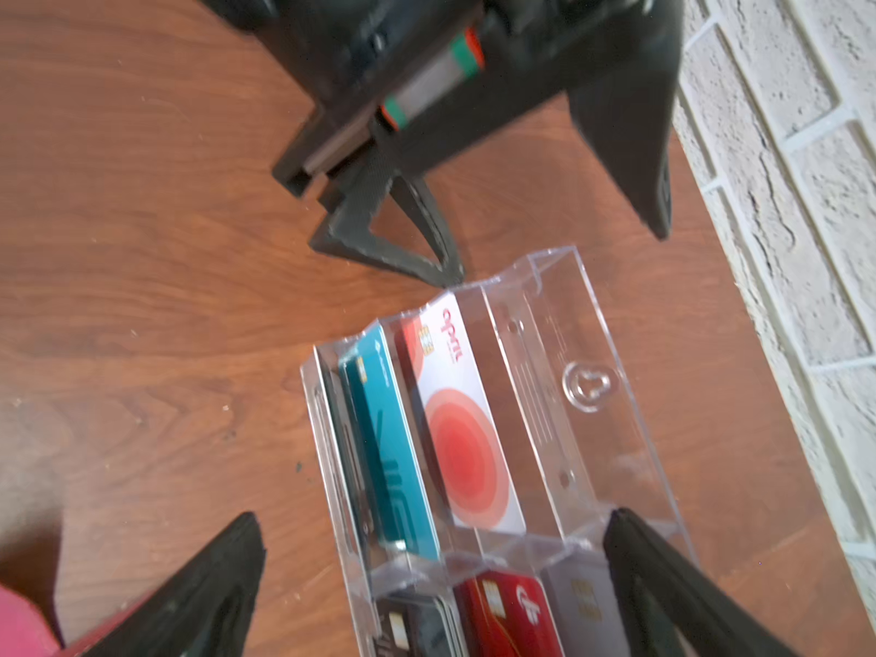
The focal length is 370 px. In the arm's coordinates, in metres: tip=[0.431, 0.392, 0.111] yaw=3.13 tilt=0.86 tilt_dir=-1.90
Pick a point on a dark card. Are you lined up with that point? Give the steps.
Dark card: pixel (418, 626)
Going straight down, the gripper lands at: (367, 500)
Offset right in the picture ~ 0.016 m
Offset up in the picture ~ -0.040 m
Picture right, in the arm's axes = (cos(yaw), sin(yaw)) = (cos(3.13), sin(3.13)) = (-1.000, 0.012)
Picture up, in the arm's axes = (-sin(yaw), cos(yaw)) = (-0.012, -1.000)
Move = offset right * picture right + offset up * picture up = 0.016 * (-1.000, 0.012) + (-0.040) * (-0.012, -1.000) = (-0.016, 0.040) m
Target = tip + move = (0.431, 0.392) + (-0.016, 0.040) = (0.415, 0.432) m
Length of the move = sqrt((-0.016)**2 + 0.040**2) = 0.043 m
Lined up (within 0.02 m)? 0.043 >= 0.02, so no
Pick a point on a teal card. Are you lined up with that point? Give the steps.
Teal card: pixel (390, 444)
Going straight down, the gripper lands at: (367, 500)
Offset right in the picture ~ 0.005 m
Offset up in the picture ~ 0.022 m
Picture right, in the arm's axes = (cos(yaw), sin(yaw)) = (cos(3.13), sin(3.13)) = (-1.000, 0.012)
Picture up, in the arm's axes = (-sin(yaw), cos(yaw)) = (-0.012, -1.000)
Move = offset right * picture right + offset up * picture up = 0.005 * (-1.000, 0.012) + 0.022 * (-0.012, -1.000) = (-0.005, -0.022) m
Target = tip + move = (0.431, 0.392) + (-0.005, -0.022) = (0.426, 0.370) m
Length of the move = sqrt((-0.005)**2 + (-0.022)**2) = 0.023 m
Lined up (within 0.02 m)? 0.023 >= 0.02, so no
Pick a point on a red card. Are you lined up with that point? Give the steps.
Red card: pixel (503, 615)
Going straight down, the gripper lands at: (367, 500)
Offset right in the picture ~ 0.047 m
Offset up in the picture ~ -0.037 m
Picture right, in the arm's axes = (cos(yaw), sin(yaw)) = (cos(3.13), sin(3.13)) = (-1.000, 0.012)
Picture up, in the arm's axes = (-sin(yaw), cos(yaw)) = (-0.012, -1.000)
Move = offset right * picture right + offset up * picture up = 0.047 * (-1.000, 0.012) + (-0.037) * (-0.012, -1.000) = (-0.047, 0.038) m
Target = tip + move = (0.431, 0.392) + (-0.047, 0.038) = (0.384, 0.430) m
Length of the move = sqrt((-0.047)**2 + 0.038**2) = 0.060 m
Lined up (within 0.02 m)? 0.060 >= 0.02, so no
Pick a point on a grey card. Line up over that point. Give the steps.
Grey card: pixel (584, 603)
Going straight down, the gripper lands at: (367, 500)
Offset right in the picture ~ 0.067 m
Offset up in the picture ~ -0.030 m
Picture right, in the arm's axes = (cos(yaw), sin(yaw)) = (cos(3.13), sin(3.13)) = (-1.000, 0.012)
Picture up, in the arm's axes = (-sin(yaw), cos(yaw)) = (-0.012, -1.000)
Move = offset right * picture right + offset up * picture up = 0.067 * (-1.000, 0.012) + (-0.030) * (-0.012, -1.000) = (-0.067, 0.031) m
Target = tip + move = (0.431, 0.392) + (-0.067, 0.031) = (0.364, 0.423) m
Length of the move = sqrt((-0.067)**2 + 0.031**2) = 0.074 m
Lined up before moving (within 0.02 m)? 0.074 >= 0.02, so no
